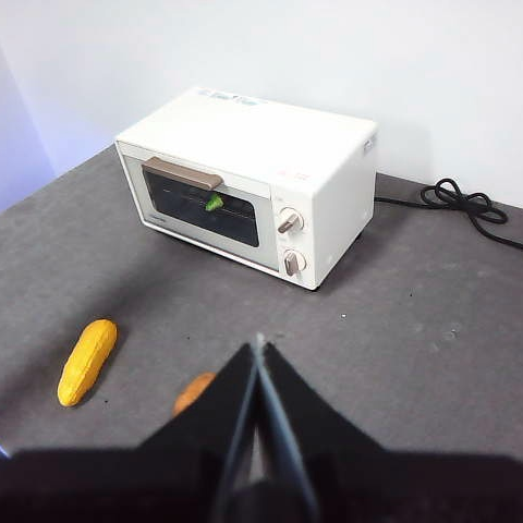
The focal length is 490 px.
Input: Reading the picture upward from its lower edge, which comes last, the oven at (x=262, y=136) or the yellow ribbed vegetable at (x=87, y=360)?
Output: The oven
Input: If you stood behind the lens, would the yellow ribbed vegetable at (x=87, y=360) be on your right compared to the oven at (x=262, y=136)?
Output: No
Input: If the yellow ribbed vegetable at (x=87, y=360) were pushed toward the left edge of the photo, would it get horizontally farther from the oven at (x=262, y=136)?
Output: Yes
